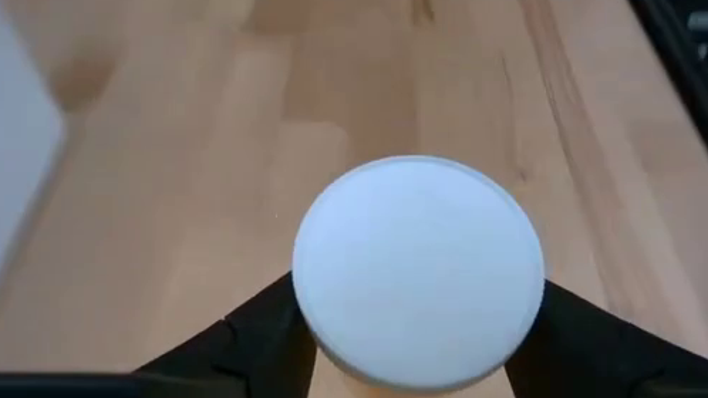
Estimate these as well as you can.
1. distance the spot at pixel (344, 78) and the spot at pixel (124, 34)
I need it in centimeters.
20 cm
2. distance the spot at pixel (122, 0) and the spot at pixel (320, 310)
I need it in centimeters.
45 cm
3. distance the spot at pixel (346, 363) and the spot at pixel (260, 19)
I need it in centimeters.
38 cm
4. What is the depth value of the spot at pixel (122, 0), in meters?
0.42 m
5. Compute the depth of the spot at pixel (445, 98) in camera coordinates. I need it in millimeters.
337 mm
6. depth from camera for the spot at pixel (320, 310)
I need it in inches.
3 in
